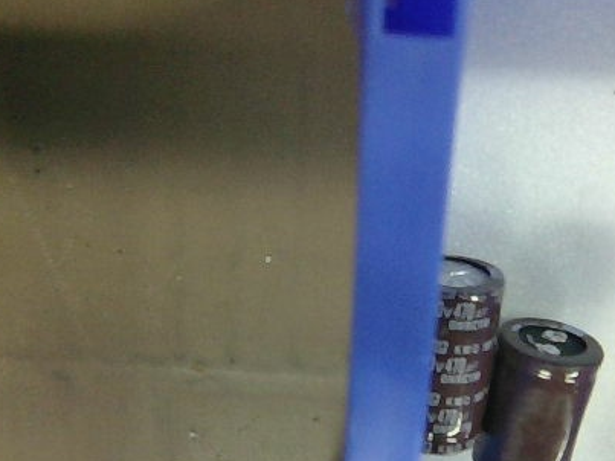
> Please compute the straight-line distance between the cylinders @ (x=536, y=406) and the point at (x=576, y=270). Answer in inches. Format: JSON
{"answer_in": 1.9}
